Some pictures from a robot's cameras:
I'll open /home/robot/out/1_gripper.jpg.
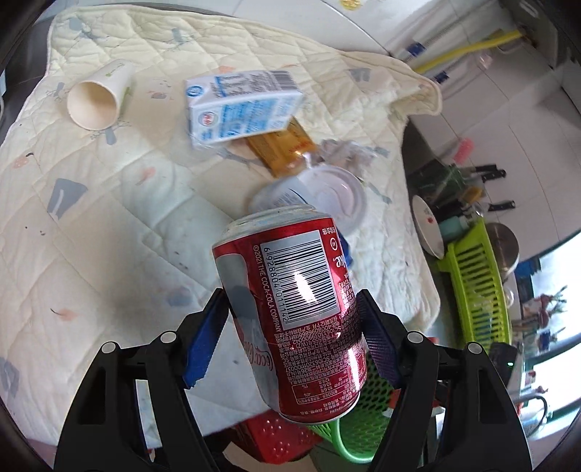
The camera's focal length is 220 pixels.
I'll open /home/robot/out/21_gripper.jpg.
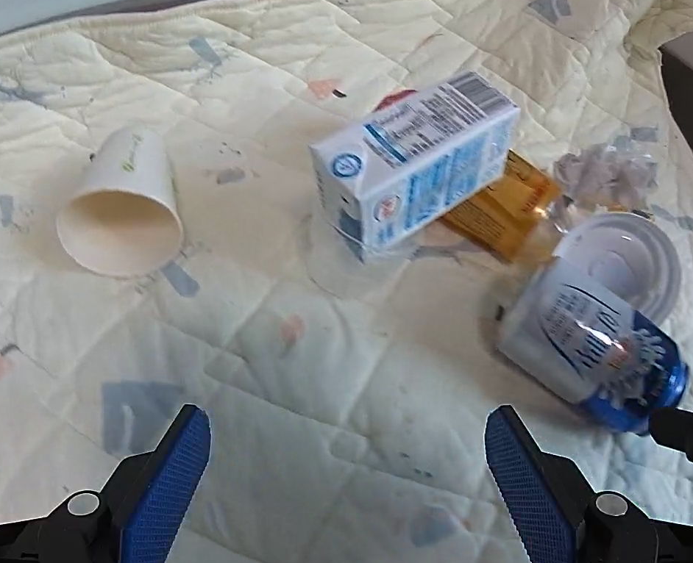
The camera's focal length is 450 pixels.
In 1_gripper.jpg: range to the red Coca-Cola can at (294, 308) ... 3.4 in
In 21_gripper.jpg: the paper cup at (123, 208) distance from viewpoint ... 10.1 in
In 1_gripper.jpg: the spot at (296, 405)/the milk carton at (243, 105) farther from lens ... the milk carton at (243, 105)
